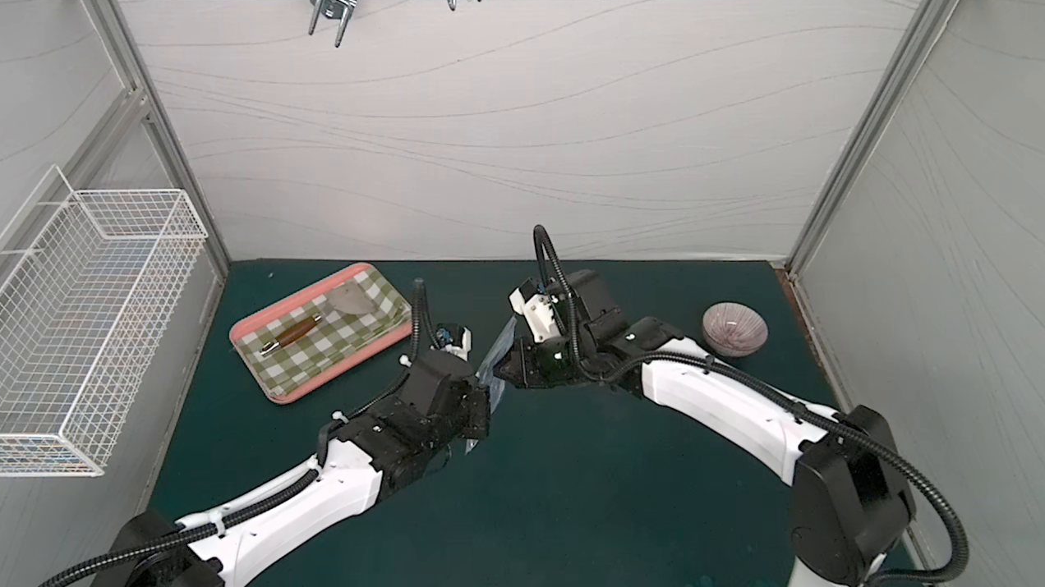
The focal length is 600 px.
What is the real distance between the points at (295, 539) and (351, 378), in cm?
57.5
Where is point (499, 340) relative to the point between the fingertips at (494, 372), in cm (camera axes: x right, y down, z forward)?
0.6, -4.5, 1.6
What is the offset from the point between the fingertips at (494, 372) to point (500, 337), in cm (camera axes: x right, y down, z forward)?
0.9, -4.9, 1.4
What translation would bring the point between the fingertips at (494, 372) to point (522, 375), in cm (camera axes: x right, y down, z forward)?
3.4, -0.5, -10.5
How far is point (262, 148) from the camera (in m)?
1.043
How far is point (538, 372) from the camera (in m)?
0.768
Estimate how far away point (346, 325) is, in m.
1.132
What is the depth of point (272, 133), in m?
1.033
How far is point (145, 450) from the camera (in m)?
0.980
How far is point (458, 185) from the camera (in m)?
1.123
